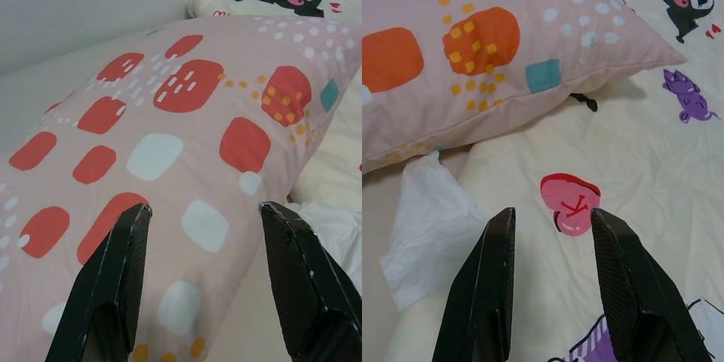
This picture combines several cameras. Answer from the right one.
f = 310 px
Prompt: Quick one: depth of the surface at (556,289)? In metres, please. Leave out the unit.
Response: 0.290

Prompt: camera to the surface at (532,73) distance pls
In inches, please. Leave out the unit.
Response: 11.3

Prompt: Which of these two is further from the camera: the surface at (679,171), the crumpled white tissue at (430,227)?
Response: surface at (679,171)

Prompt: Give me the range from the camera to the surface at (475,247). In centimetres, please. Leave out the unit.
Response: 8.6

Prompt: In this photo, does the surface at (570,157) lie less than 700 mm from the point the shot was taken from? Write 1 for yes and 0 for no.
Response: 1

